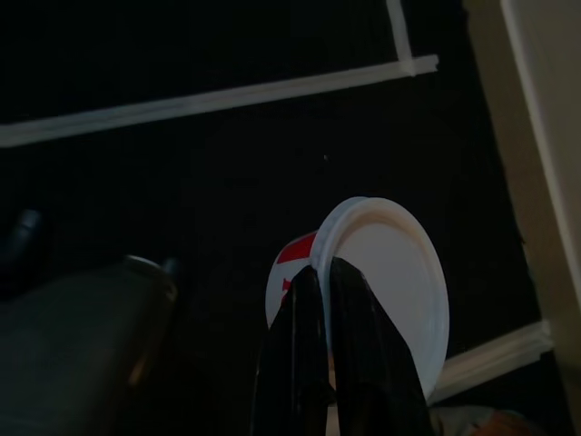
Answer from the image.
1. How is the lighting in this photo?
Very dim and dark
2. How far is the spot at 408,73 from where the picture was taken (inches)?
Approximately 26.7 in
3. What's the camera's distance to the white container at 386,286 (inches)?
Approximately 5.5 in
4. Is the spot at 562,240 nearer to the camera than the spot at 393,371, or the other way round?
The spot at 393,371
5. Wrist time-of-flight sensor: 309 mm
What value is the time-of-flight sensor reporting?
309 mm
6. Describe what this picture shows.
Dark gripper fingers are at the rim of a white, round cup-like container with red markings, above a black surface marked with strips of pale tape, in dim light.
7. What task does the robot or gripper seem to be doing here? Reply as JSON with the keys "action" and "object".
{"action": "gripping by the rim", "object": "white cup or tub with red markings"}
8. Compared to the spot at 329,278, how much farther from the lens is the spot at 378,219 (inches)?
Approximately 1.5 in
